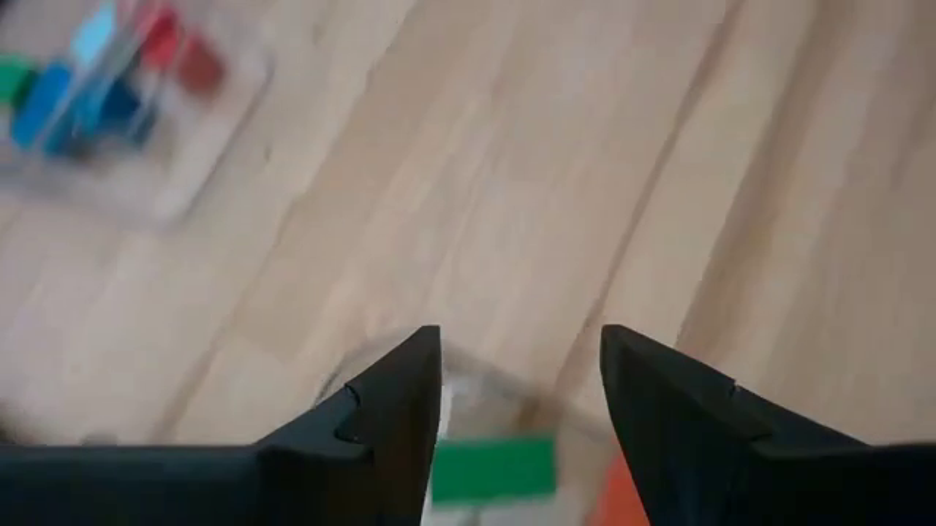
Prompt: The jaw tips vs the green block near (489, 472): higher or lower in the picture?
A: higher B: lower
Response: A

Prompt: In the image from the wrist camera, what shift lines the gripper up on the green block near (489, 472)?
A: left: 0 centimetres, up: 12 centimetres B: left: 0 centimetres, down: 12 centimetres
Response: B

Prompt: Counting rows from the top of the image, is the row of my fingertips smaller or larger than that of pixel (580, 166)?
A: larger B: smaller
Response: A

